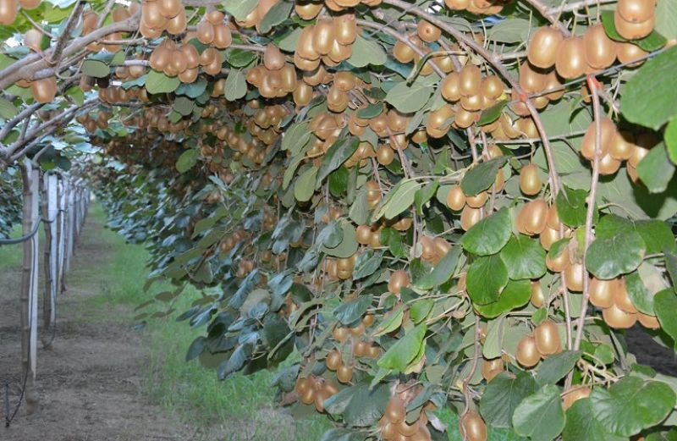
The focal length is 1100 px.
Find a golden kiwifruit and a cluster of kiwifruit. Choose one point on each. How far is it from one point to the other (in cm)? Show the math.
Golden kiwifruit: pixel (598, 47), depth ≈ 168.2 cm
Cluster of kiwifruit: pixel (616, 147), depth ≈ 172.8 cm
Gap in the image plane ≈ 15.5 cm
Depth gap = 172.8 − 168.2 = 4.6 cm
Straight-line distance = √(gap in the image plane² + depth gap²) = √(15.5² + 4.6²) = 16.2 cm
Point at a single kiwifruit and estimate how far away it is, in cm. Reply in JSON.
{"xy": [592, 138], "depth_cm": 173.0}
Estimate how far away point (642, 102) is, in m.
1.367
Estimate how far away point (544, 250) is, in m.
1.861
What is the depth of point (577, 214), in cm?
176.8
